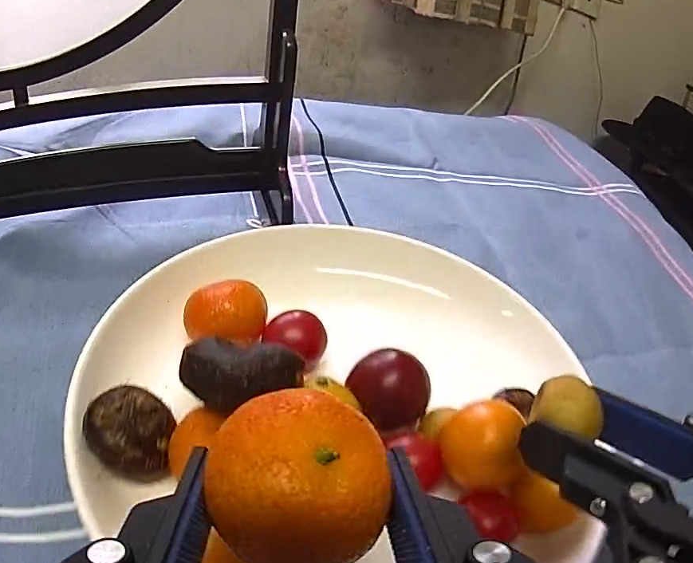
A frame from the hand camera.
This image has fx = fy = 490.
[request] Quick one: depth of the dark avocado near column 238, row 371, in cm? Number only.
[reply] 16.8
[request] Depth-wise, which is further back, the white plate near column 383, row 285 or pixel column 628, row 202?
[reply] pixel column 628, row 202
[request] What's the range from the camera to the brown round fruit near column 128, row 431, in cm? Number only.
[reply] 17.0
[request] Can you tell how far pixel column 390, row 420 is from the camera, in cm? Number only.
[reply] 20.9
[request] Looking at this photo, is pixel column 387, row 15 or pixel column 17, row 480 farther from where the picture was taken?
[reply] pixel column 387, row 15
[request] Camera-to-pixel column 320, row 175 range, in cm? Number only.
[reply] 43.2
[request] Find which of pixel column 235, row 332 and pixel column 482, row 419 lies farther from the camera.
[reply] pixel column 235, row 332
